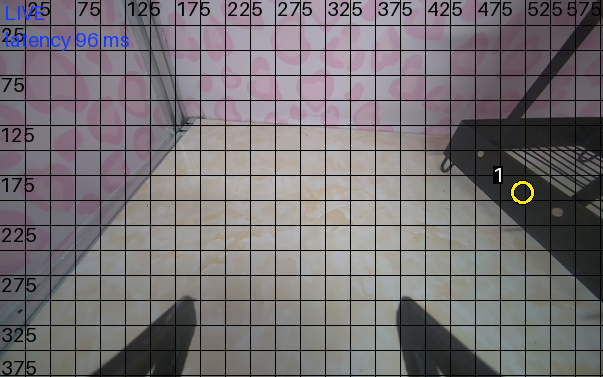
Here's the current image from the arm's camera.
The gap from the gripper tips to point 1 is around 11.3 inches.
